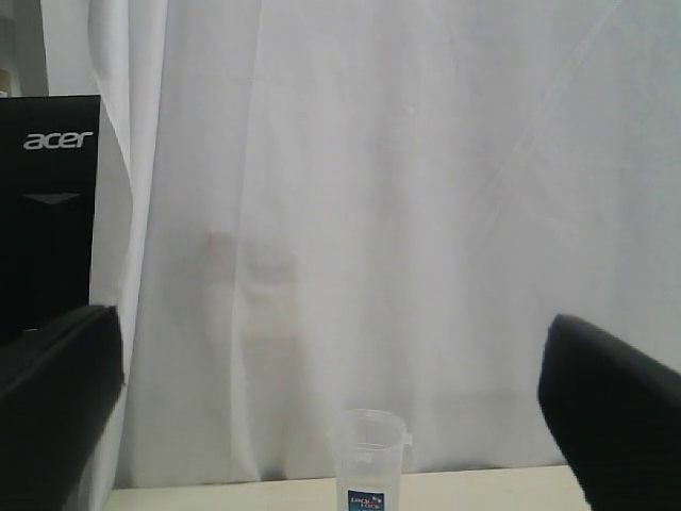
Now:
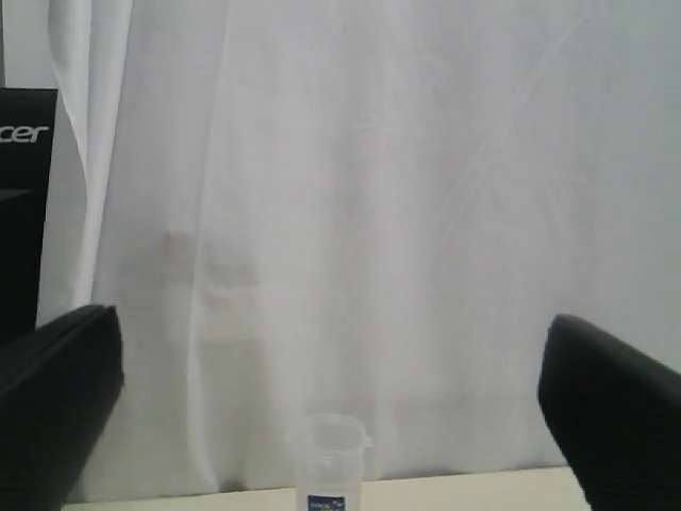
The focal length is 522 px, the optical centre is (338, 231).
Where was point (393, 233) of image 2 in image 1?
[429, 229]
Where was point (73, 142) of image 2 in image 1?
[118, 148]
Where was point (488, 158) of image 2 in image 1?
[527, 150]
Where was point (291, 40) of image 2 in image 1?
[324, 39]
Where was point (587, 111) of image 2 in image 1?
[631, 99]
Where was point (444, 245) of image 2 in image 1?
[481, 240]
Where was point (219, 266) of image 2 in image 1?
[258, 264]
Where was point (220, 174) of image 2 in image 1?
[258, 174]
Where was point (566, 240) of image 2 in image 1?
[609, 232]
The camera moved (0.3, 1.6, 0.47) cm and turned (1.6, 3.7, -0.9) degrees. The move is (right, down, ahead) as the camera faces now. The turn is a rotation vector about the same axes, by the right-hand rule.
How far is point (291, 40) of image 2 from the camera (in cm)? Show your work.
Same point in image 1: (324, 39)
Lens distortion: small
Without the rotation = (324, 39) rotated by (-1.6, -3.7, 0.9) degrees = (293, 54)
Parallax in y = 54 - 40 = 14 px
Pixels from centre = 54 - 231 = -177 px
Depth = (focal length * move down - pixels from centre * move ahead) / parallax = (522 * 1.6 - (-177) * 0.47) / 14 = (835.2 - (-83.19)) / 14 = 918.39 / 14 = 65.6 cm
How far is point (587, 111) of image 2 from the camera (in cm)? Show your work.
Same point in image 1: (631, 99)
Lens distortion: small
Without the rotation = (631, 99) rotated by (-1.6, -3.7, 0.9) degrees = (588, 123)
Parallax in y = 123 - 111 = 12 px
Pixels from centre = 123 - 231 = -108 px
Depth = (focal length * move down - pixels from centre * move ahead) / parallax = (522 * 1.6 - (-108) * 0.47) / 12 = (835.2 - (-50.76)) / 12 = 885.96 / 12 = 73.8 cm
